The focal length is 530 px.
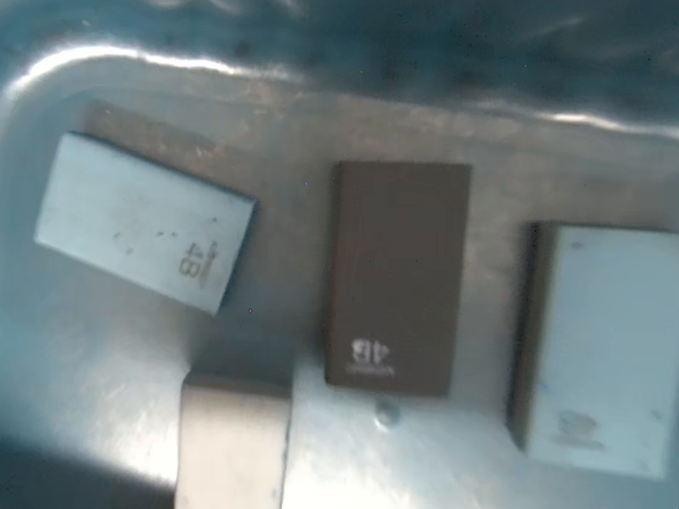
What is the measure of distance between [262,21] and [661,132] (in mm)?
77

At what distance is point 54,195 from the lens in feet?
0.342

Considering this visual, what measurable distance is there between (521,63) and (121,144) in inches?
3.15

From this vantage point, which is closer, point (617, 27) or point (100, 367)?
point (617, 27)

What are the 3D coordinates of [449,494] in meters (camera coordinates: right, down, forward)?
(0.023, 0.051, 0.129)

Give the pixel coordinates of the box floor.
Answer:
(398,466)

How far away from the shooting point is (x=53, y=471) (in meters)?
0.123

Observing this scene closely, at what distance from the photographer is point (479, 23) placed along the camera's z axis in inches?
3.69

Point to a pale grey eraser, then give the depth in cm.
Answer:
(229, 482), 11.6 cm

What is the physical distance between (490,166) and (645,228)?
31 millimetres

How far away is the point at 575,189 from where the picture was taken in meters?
0.121

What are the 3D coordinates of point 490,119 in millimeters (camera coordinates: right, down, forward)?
(28, -25, 117)

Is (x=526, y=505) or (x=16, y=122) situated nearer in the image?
(x=16, y=122)

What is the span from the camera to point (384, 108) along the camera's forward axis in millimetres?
115

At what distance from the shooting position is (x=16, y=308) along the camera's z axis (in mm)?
115

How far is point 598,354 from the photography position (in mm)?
117

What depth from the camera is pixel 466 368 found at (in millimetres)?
125

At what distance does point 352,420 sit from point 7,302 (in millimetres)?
88
